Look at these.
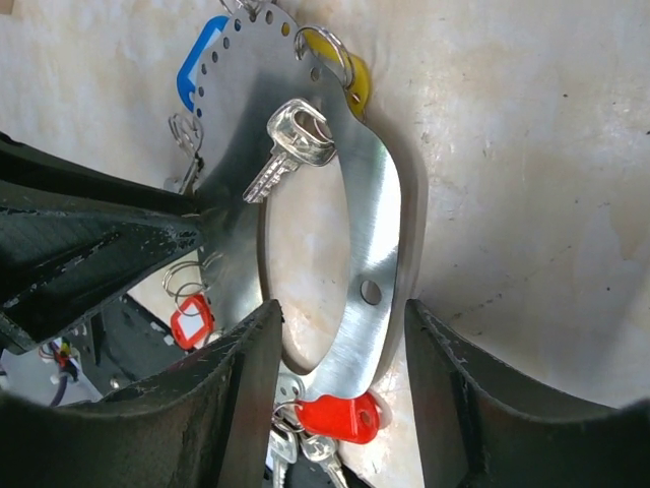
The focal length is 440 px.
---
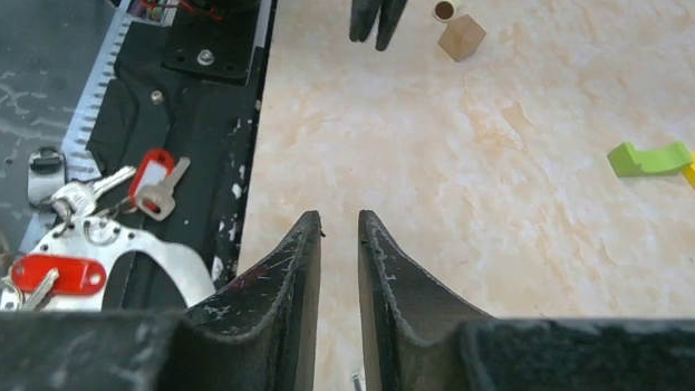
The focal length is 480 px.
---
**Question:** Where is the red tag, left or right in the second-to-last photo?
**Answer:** Left.

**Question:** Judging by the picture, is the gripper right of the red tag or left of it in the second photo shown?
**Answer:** Right.

